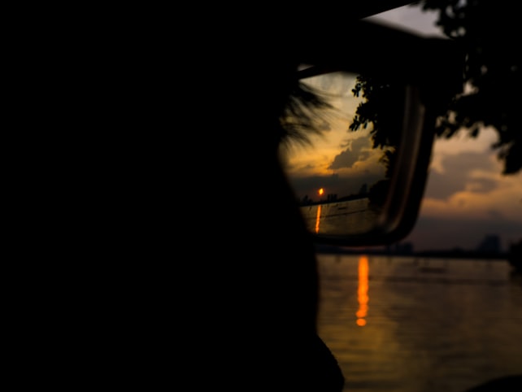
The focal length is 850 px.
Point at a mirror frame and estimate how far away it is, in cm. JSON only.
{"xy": [419, 111], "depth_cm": 73.1}
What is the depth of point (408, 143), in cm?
74.2
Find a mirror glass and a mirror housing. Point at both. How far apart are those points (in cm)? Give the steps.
Mirror glass: at (342, 150), depth ≈ 74.7 cm
Mirror housing: at (389, 120), depth ≈ 74.0 cm
Offset across the image ≈ 4.8 cm
Depth offset = 74.7 - 74.0 = 0.7 cm
Total distance = √(offset across the image² + depth offset²) = √(4.8² + 0.7²) = 4.9 cm
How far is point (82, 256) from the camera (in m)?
0.52
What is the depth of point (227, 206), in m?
0.54
